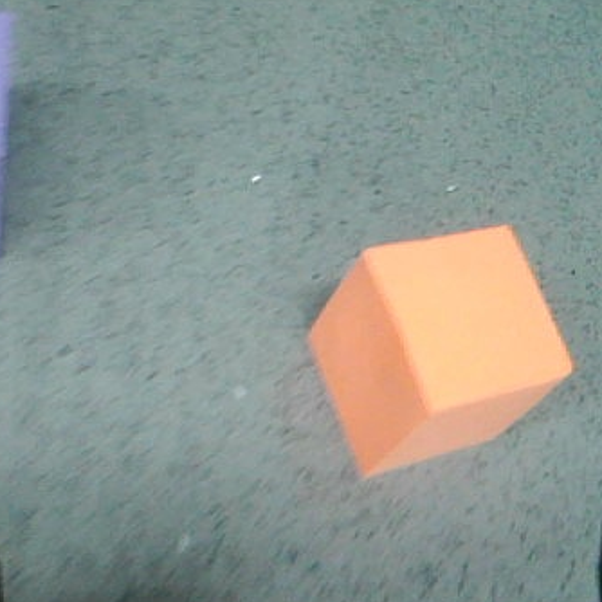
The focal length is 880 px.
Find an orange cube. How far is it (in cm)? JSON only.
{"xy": [435, 343], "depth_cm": 28.2}
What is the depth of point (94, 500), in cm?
28.9
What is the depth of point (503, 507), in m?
0.335
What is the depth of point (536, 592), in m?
0.323
